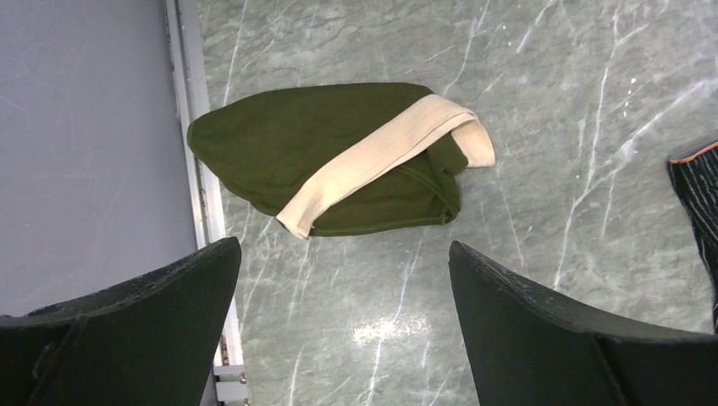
How far from the camera would you say the striped cloth at (694, 164) is?
A: 30.5 cm
B: 3.2 cm
C: 6.8 cm
D: 14.4 cm
Answer: A
Which way should I jog the tool to line it up with the striped cloth at (694, 164), left or right?
A: right
B: left
Answer: A
